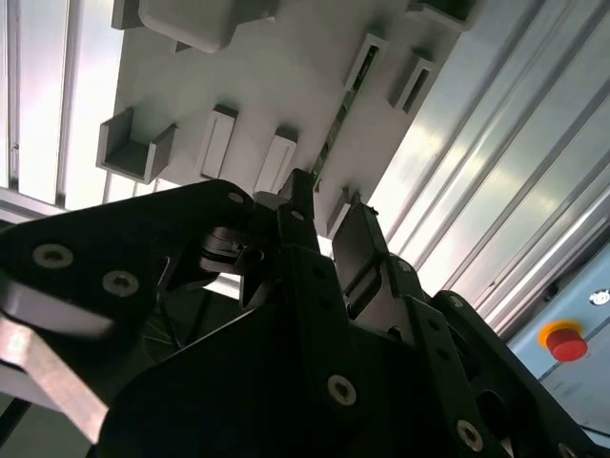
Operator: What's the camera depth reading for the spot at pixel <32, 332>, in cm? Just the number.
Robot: 6.5
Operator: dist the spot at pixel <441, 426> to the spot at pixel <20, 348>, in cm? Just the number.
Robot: 7.7
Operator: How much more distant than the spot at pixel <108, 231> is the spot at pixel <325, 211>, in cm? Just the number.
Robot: 23.4
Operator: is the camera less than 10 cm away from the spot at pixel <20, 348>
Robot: Yes.
